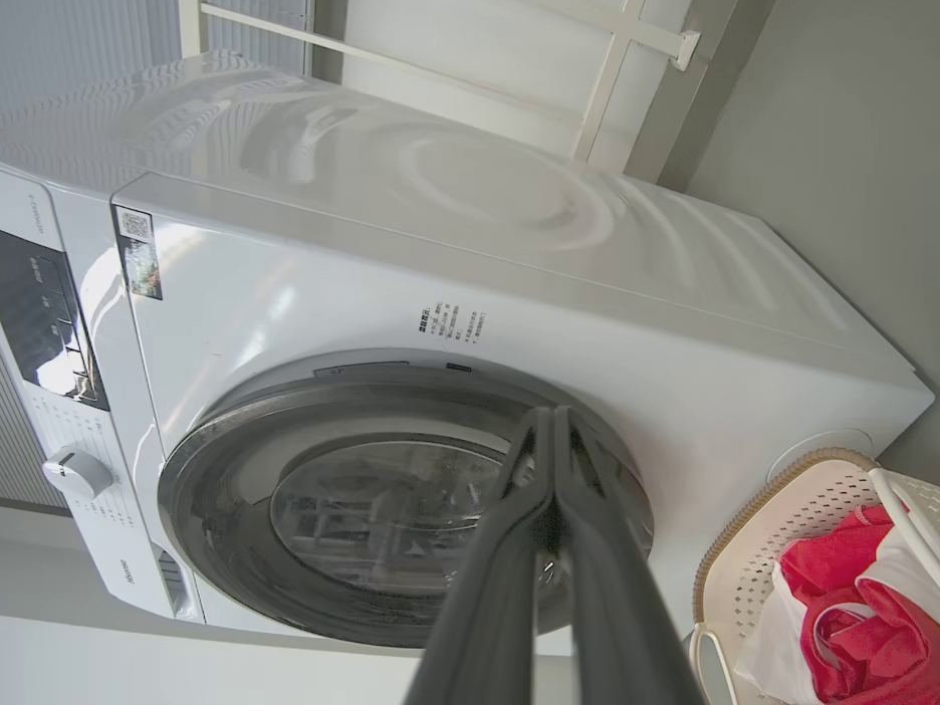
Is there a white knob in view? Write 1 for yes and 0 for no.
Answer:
1
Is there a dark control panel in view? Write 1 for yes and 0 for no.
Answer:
1
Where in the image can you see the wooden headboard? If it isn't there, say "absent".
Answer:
absent
